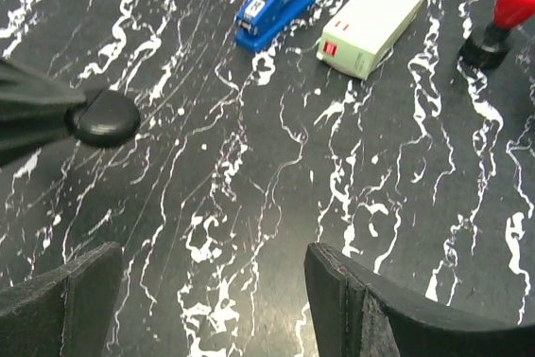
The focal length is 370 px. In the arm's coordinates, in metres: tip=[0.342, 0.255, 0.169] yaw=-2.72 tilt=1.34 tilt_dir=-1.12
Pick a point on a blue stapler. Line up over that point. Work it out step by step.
Blue stapler: pixel (281, 9)
Spot straight below the gripper: (239, 316)
Error right in the image ≈ 0.053 m
Error up in the image ≈ 0.312 m
Image right, in the arm's axes = (cos(yaw), sin(yaw)) = (cos(-2.72), sin(-2.72)) = (-0.912, -0.409)
Image up, in the arm's axes = (-sin(yaw), cos(yaw)) = (0.409, -0.912)
Move = error right × image right + error up × image up = 0.053 × (-0.912, -0.409) + 0.312 × (0.409, -0.912) = (0.079, -0.306) m
Target = tip + move = (0.342, 0.255) + (0.079, -0.306) = (0.421, -0.051) m
Distance to move = √(0.079² + (-0.306)²) = 0.316 m
Lined up already (within 0.02 m)? 0.316 ≥ 0.02, so no
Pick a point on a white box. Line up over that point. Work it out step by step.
White box: pixel (372, 24)
Spot straight below the gripper: (239, 316)
Error right in the image ≈ 0.135 m
Error up in the image ≈ 0.256 m
Image right, in the arm's axes = (cos(yaw), sin(yaw)) = (cos(-2.72), sin(-2.72)) = (-0.912, -0.409)
Image up, in the arm's axes = (-sin(yaw), cos(yaw)) = (0.409, -0.912)
Move = error right × image right + error up × image up = 0.135 × (-0.912, -0.409) + 0.256 × (0.409, -0.912) = (-0.018, -0.289) m
Target = tip + move = (0.342, 0.255) + (-0.018, -0.289) = (0.324, -0.034) m
Distance to move = √((-0.018)² + (-0.289)²) = 0.290 m
Lined up already (within 0.02 m)? 0.290 ≥ 0.02, so no
